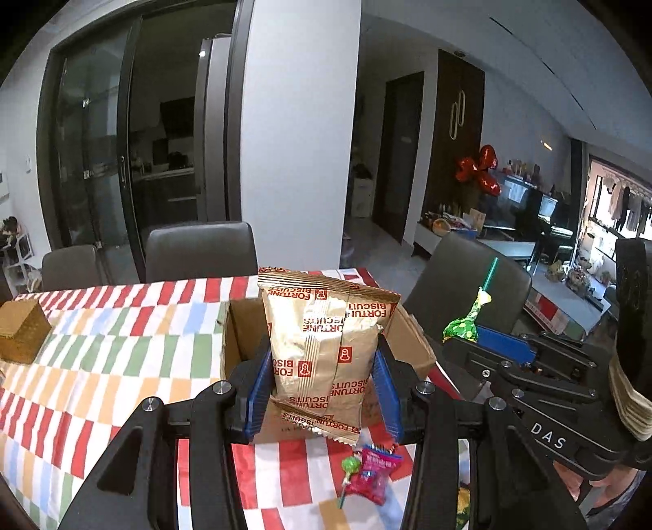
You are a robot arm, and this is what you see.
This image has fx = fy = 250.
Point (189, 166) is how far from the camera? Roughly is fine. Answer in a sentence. Along the camera's viewing axis, point (189, 166) is 2.7 m out.
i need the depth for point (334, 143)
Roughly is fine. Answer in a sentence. Point (334, 143) has a depth from the camera of 1.2 m.
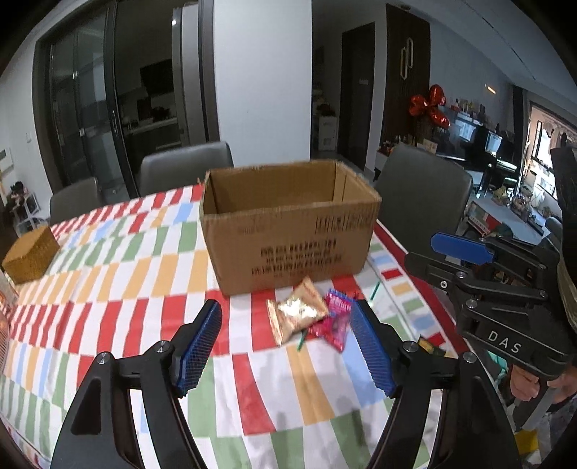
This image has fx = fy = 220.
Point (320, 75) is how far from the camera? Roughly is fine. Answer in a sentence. Along the camera's viewing axis, point (320, 75) is 3.1 m out.
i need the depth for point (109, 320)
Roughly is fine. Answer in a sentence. Point (109, 320) has a depth from the camera of 0.3 m.
